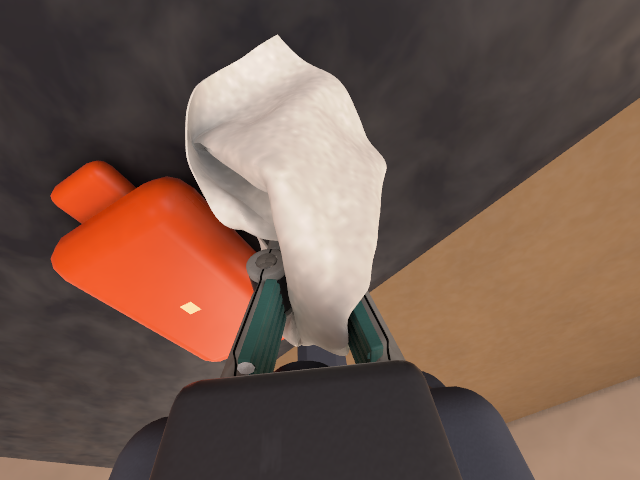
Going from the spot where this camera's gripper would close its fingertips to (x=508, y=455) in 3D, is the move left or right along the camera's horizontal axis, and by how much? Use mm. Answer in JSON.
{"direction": "right", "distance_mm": 37}

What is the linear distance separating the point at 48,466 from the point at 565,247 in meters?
2.859

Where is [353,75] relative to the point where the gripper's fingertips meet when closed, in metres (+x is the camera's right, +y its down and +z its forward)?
(0.028, -0.100, 0.043)

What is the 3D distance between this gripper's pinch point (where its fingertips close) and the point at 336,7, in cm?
12.8

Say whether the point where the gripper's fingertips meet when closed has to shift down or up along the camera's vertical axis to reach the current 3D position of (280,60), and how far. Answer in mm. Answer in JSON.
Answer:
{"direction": "up", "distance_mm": 86}

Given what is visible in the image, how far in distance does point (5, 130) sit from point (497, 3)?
0.315 m

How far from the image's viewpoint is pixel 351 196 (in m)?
0.096

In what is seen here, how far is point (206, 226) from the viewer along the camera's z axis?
201 mm

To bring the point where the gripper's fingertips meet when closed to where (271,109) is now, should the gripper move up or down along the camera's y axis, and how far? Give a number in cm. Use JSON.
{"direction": "up", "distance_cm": 5.1}

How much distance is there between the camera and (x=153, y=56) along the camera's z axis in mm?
166

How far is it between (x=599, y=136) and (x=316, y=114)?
3.373 feet

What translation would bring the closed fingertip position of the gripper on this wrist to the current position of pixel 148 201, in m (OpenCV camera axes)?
(-0.103, -0.020, 0.046)

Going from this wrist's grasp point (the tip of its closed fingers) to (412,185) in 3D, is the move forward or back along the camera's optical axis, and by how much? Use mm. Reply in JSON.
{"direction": "forward", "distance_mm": 97}

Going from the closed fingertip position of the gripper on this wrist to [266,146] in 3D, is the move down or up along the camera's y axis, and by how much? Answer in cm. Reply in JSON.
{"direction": "up", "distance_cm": 2.7}

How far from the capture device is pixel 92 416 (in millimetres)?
453

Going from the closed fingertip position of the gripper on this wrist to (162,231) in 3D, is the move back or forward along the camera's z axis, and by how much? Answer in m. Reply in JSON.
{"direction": "forward", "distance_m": 0.051}

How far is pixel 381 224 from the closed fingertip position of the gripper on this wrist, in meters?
0.135

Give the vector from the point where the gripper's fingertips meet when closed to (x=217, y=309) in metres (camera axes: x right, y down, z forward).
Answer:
(-0.081, 0.064, 0.105)

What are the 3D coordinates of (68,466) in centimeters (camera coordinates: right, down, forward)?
(-151.0, 136.0, 169.6)

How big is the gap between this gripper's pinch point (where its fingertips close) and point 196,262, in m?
0.111
